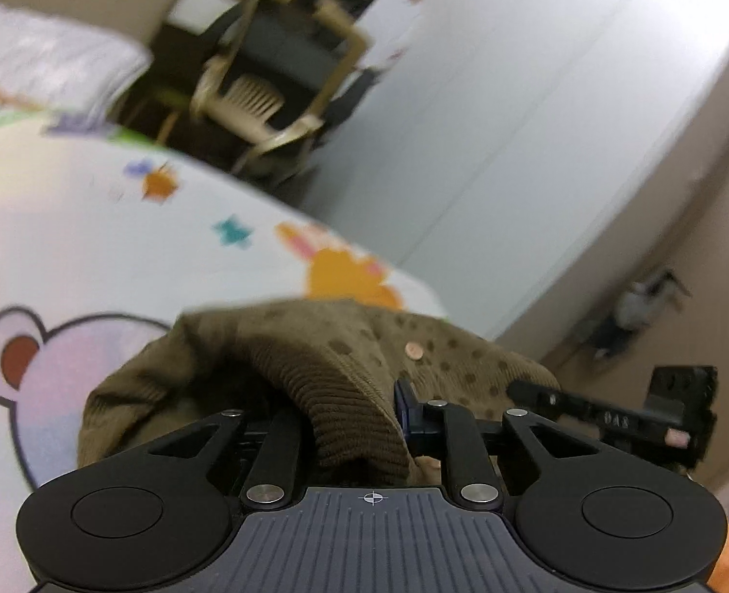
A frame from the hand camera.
- the cartoon-print play mat at (80, 232) distance from lens: 8.7 inches
- Distance (the point at (301, 37), the cartoon-print play mat at (80, 232)): 50.0 inches
- depth of the point at (301, 37): 43.2 inches
- farther from viewpoint the point at (608, 68) vs the point at (627, 382): the point at (627, 382)
- which nearer the point at (119, 160) or the point at (426, 139): the point at (119, 160)
